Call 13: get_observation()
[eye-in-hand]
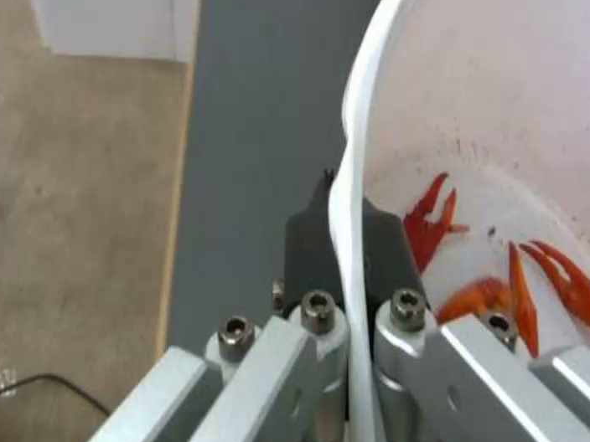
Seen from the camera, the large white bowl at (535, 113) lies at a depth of 18.5 cm.
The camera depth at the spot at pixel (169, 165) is 121.5 cm.
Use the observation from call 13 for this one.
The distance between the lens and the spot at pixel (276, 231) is 27.1 cm.
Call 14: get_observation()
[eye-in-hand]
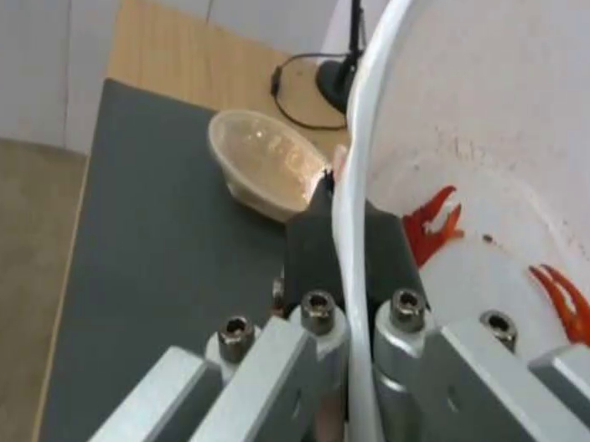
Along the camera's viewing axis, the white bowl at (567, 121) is 18.9 cm out.
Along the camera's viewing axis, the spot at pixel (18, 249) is 124.8 cm out.
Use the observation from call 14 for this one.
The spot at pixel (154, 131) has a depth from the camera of 63.1 cm.
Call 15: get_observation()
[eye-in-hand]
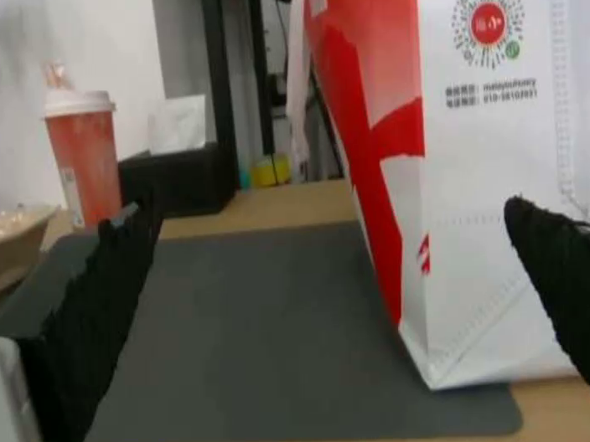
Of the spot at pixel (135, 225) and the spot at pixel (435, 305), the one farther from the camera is the spot at pixel (435, 305).
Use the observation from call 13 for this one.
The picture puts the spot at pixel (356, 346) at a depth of 9.3 cm.
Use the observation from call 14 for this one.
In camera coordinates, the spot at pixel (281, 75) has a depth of 88.2 cm.
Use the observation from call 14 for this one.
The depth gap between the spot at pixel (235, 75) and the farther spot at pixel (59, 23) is 47.6 cm.
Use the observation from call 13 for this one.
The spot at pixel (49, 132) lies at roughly 120.6 cm from the camera.
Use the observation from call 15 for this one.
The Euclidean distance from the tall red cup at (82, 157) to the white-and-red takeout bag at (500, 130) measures 46.4 cm.
